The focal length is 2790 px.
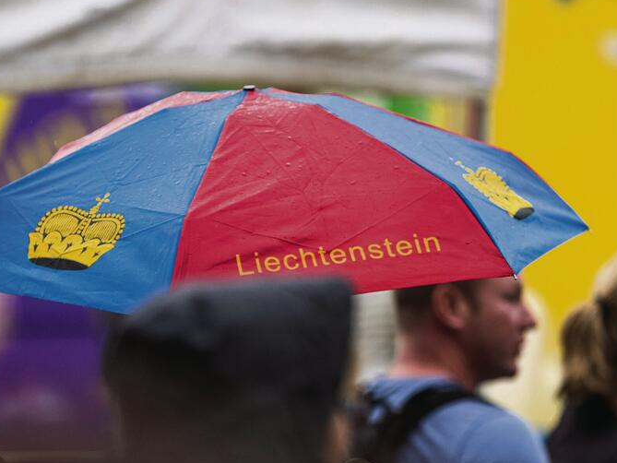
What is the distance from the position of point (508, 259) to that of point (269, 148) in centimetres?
59

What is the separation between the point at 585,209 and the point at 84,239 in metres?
13.4

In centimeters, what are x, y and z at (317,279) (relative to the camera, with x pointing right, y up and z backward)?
(1, -6, -334)

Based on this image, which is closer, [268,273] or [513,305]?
[268,273]

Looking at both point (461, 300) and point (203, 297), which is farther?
point (461, 300)

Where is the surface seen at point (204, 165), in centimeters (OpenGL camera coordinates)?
(-22, 14, -592)

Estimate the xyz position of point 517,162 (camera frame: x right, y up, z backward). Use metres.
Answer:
(0.51, 0.17, -6.82)

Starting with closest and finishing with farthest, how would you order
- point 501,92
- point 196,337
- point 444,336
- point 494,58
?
point 196,337
point 444,336
point 494,58
point 501,92

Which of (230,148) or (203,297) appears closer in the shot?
(203,297)

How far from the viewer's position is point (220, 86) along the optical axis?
13.4m

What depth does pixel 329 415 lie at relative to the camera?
10.8 feet

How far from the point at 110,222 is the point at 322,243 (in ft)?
1.48

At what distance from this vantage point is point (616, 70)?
771 inches

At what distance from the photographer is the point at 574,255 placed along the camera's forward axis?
18.7 m

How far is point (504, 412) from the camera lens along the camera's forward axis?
6590 mm

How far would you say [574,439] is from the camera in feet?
26.4

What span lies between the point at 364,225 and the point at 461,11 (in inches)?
139

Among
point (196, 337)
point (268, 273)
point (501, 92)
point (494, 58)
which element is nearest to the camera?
point (196, 337)

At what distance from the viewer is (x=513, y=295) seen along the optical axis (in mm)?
7581

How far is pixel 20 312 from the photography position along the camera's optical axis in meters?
15.7

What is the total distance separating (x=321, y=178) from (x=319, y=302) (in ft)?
8.76

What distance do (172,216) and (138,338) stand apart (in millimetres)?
2675

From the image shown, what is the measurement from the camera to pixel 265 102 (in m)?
6.35
